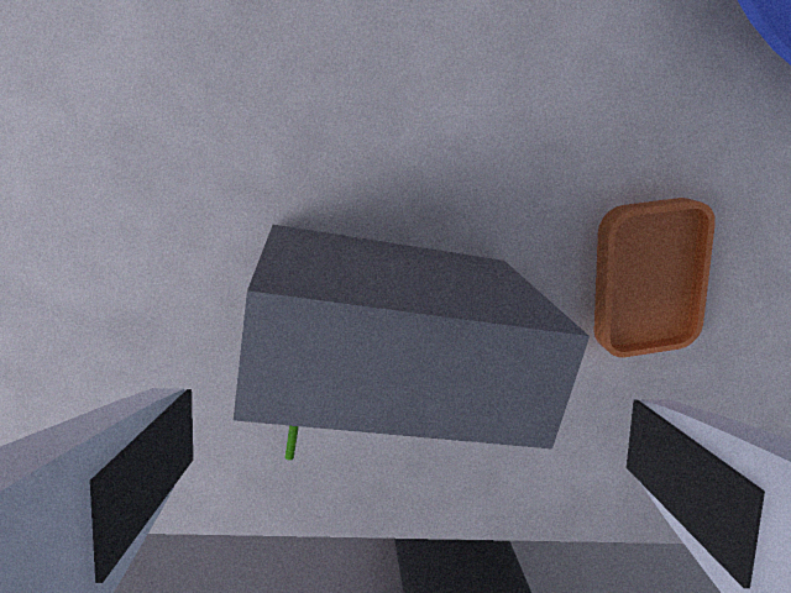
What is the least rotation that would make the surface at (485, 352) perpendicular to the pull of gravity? About 0 degrees
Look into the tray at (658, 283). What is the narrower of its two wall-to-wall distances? About 4.9 cm
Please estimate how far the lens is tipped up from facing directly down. About 21 degrees
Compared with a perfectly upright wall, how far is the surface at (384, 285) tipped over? About 0 degrees
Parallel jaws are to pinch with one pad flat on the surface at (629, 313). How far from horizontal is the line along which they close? About 90 degrees
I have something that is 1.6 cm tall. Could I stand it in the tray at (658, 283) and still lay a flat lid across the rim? No
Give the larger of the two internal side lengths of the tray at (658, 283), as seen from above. About 7.4 cm
